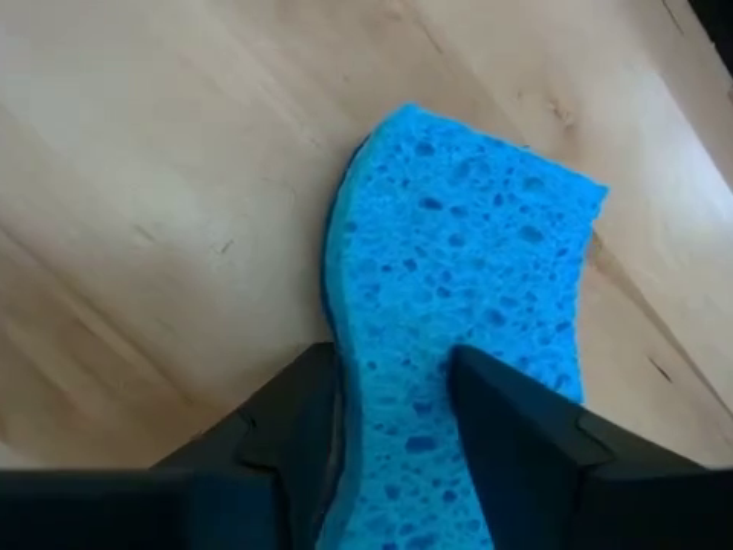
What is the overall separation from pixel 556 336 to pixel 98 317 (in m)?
0.10

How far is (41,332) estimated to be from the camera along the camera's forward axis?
3.35 inches

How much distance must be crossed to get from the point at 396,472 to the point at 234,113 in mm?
83

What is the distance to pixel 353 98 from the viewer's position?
0.371 feet

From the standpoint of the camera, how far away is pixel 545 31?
14.0 cm

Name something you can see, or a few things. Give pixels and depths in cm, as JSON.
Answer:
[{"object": "blue sponge", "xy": [454, 291], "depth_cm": 11.0}]

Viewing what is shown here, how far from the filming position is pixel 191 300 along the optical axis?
0.10 meters

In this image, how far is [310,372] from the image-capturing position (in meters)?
0.09

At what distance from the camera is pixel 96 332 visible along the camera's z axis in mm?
89

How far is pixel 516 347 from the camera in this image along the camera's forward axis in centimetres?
11.5

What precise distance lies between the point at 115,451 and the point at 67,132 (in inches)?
2.33

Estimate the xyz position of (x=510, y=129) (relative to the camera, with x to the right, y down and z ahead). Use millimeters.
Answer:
(39, -39, 134)

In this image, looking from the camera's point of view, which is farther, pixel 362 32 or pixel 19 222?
pixel 362 32

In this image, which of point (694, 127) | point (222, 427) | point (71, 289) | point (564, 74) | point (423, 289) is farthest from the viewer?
point (694, 127)

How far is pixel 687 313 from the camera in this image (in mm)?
167

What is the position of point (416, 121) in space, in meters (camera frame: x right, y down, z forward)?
(0.010, -0.033, 0.106)

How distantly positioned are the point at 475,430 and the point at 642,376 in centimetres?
9.4

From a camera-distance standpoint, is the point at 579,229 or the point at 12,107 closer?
the point at 12,107
